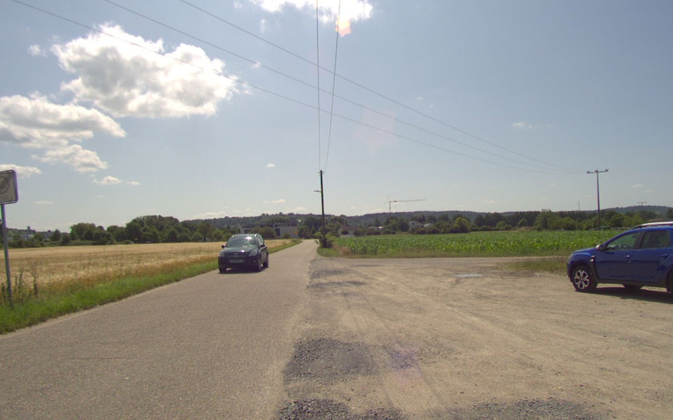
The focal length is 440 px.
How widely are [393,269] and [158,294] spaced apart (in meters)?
10.3

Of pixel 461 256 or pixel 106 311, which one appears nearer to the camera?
pixel 106 311

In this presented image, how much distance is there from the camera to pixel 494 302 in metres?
9.40

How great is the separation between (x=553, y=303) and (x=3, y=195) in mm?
11420

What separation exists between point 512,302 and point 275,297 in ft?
18.1

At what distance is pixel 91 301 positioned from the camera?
9683 mm

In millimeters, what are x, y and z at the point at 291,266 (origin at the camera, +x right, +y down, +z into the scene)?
(-2292, 2812, 22216)

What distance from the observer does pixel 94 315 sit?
8.67m

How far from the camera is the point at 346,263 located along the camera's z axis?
23473 mm

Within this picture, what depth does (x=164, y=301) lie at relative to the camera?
10347mm

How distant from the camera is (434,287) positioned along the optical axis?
41.4ft

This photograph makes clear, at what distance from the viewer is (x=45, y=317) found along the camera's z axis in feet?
26.2

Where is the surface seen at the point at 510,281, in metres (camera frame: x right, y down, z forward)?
(5.35, 2.15, 13.30)

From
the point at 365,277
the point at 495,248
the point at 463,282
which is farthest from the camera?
the point at 495,248

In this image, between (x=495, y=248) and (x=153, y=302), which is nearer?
(x=153, y=302)

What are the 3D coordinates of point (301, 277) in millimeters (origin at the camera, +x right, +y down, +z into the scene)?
(-1324, 2513, 16613)

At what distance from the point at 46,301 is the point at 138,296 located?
2.53 metres

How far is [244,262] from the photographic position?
63.0 feet

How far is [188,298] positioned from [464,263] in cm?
1415

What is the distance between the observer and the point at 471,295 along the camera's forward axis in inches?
413

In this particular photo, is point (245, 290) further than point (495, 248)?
No

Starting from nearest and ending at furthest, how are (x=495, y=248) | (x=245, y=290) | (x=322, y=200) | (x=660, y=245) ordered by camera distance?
(x=660, y=245), (x=245, y=290), (x=495, y=248), (x=322, y=200)

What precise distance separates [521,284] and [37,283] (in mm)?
13234
